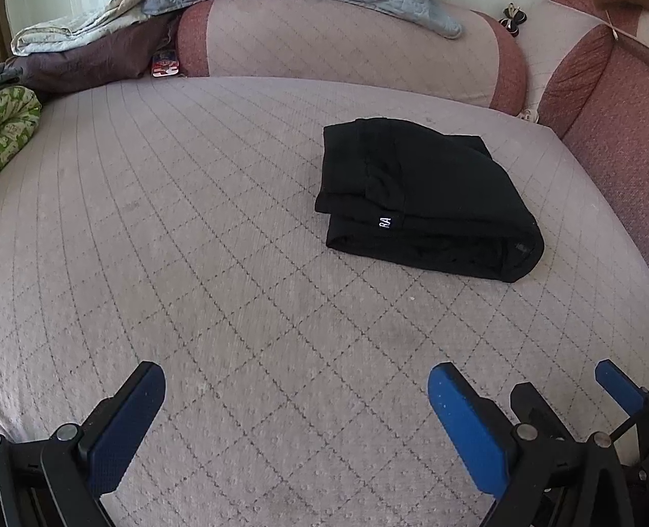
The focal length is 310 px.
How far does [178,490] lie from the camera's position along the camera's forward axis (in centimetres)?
12.9

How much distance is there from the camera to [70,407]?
0.464 feet

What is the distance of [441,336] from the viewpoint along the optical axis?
0.210m

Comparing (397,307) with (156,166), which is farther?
(156,166)

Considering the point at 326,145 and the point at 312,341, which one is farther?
the point at 326,145

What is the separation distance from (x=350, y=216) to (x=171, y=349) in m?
0.163

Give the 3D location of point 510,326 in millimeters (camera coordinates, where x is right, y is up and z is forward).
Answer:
(152, -49, 219)

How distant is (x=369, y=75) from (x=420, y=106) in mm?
151

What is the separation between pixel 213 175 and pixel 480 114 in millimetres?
509

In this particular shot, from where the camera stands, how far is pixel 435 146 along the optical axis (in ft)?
0.936

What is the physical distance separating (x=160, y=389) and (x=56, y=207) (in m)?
0.312

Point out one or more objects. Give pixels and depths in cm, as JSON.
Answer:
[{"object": "pink bolster", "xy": [340, 42], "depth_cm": 50.8}, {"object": "pink quilted sofa seat", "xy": [196, 262], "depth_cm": 23.0}]

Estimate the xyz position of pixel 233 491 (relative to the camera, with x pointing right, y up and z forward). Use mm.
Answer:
(-48, -126, 135)

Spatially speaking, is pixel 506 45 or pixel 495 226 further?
pixel 506 45

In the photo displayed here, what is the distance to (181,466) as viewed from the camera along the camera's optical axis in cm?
13.8

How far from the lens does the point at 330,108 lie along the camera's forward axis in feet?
1.404

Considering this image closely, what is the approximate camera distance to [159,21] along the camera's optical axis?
459 millimetres

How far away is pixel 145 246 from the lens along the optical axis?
0.235 m
